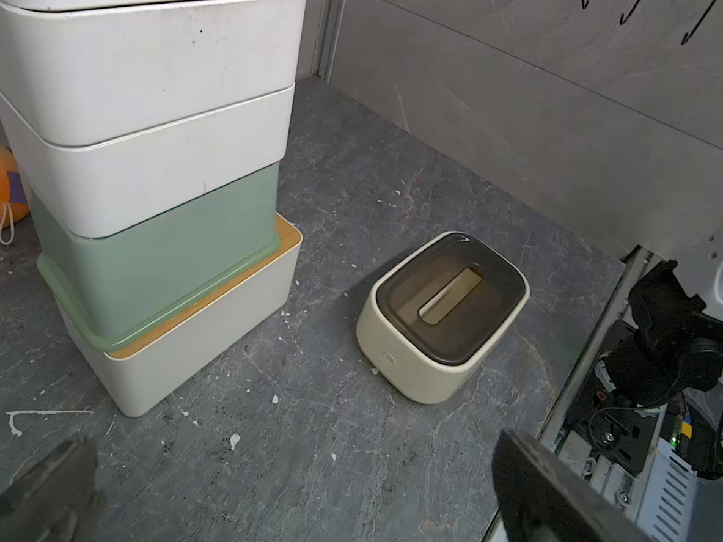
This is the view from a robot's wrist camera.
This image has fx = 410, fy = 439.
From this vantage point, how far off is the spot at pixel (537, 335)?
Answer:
around 55.8 cm
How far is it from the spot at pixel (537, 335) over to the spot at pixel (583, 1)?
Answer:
around 48.1 cm
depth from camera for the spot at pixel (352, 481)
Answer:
around 37.8 cm
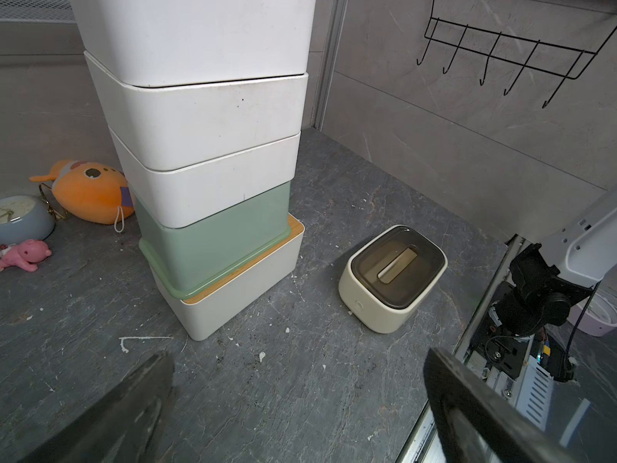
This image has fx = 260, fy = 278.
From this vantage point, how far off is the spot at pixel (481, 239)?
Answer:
around 65.6 cm
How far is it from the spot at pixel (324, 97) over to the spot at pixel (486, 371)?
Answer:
around 88.4 cm
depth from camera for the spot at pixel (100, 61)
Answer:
around 18.8 cm
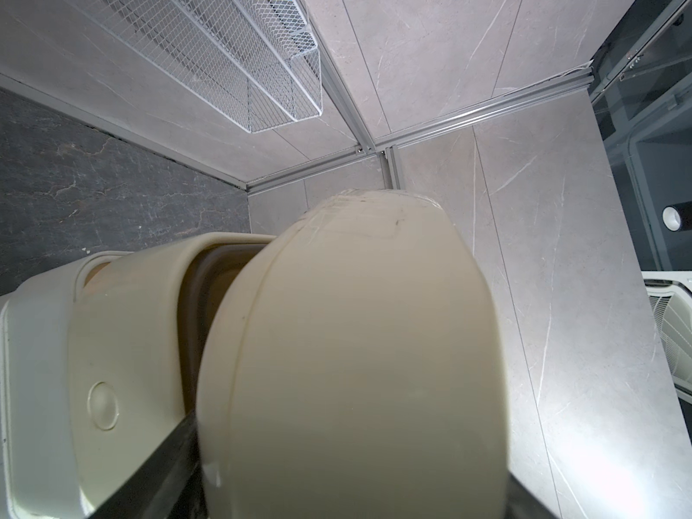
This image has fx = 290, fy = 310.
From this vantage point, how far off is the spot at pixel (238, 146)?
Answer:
around 71.9 cm
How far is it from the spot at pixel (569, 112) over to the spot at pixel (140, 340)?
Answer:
around 94.1 cm
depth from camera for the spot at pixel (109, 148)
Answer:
around 50.7 cm
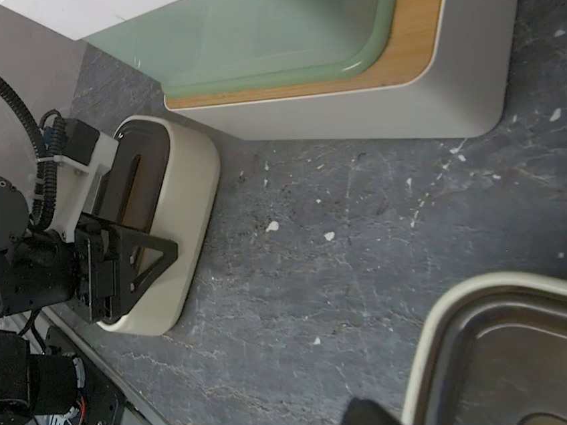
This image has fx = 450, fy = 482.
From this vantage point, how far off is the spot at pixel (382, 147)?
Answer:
around 35.8 cm
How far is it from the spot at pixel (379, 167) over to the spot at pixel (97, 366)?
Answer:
around 37.8 cm
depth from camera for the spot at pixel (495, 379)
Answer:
around 23.4 cm
